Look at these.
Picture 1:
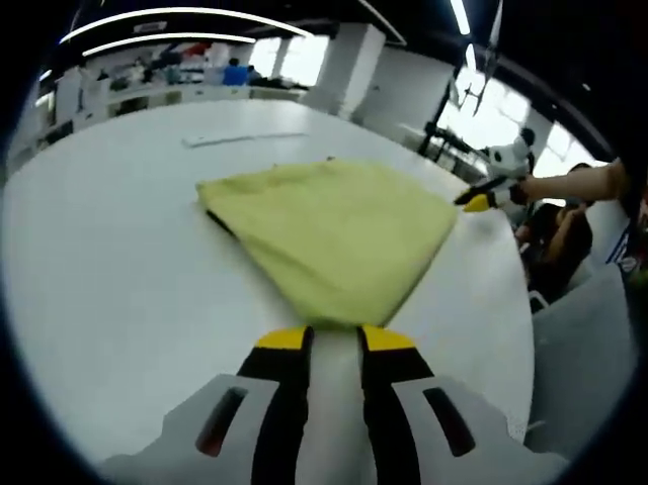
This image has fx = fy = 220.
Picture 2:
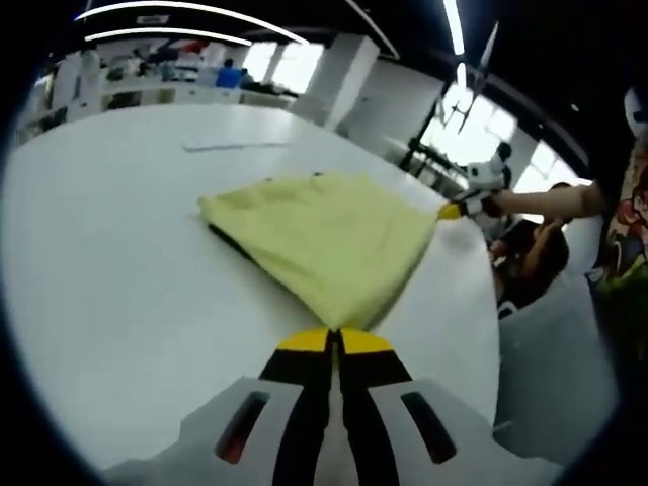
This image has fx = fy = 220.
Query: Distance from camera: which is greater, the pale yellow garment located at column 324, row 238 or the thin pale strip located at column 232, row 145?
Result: The thin pale strip is further.
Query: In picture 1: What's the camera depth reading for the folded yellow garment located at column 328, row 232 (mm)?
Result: Around 190 millimeters.
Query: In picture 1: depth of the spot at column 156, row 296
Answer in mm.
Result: The spot at column 156, row 296 sits about 100 millimeters away.
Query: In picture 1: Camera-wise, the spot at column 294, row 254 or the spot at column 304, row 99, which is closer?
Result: The nearer one is the spot at column 294, row 254.
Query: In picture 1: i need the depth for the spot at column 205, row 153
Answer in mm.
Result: Roughly 272 millimeters from the viewpoint.
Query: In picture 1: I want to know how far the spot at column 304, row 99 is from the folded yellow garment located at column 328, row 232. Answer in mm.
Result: Roughly 2649 millimeters in a straight line.
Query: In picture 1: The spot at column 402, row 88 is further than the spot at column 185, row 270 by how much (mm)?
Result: 3466 millimeters.
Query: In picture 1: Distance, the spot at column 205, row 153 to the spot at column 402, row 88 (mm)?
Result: About 4796 millimeters apart.
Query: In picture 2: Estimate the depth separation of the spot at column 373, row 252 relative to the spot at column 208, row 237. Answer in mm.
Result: It's 55 millimeters deeper.
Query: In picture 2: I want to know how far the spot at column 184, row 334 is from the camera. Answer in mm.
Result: 102 millimeters.
